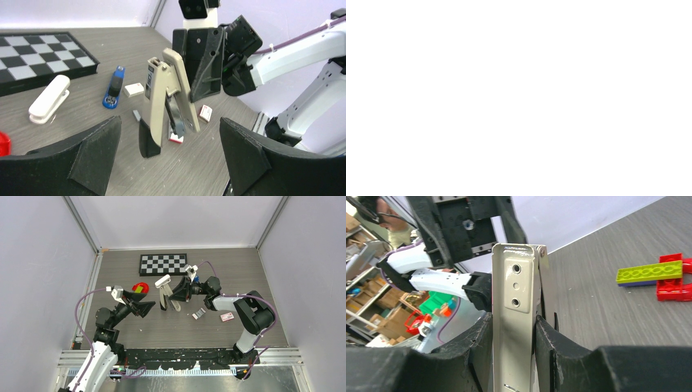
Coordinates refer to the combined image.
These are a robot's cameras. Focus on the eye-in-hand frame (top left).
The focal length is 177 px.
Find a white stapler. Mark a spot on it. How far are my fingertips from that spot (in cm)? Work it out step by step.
Where the fingertips would meet: pixel (169, 120), depth ≈ 14.9 cm
White stapler: pixel (49, 98), depth ≈ 34.1 cm
Ahead = object depth - fingertip depth = 34.1 - 14.9 = 19.2 cm
Right of the fingertips ≈ -23.9 cm
Down from the fingertips ≈ -2.0 cm
Straight-line distance = sqrt(ahead^2 + right^2 + down^2) = sqrt(19.2^2 + (-23.9)^2 + (-2.0)^2) = 30.7 cm
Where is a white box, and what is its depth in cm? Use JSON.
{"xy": [133, 90], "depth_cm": 51.0}
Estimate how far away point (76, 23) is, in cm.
63.8
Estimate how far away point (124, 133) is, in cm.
41.3
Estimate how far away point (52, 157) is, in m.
0.065
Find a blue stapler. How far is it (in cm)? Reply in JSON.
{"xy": [114, 88], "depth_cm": 41.5}
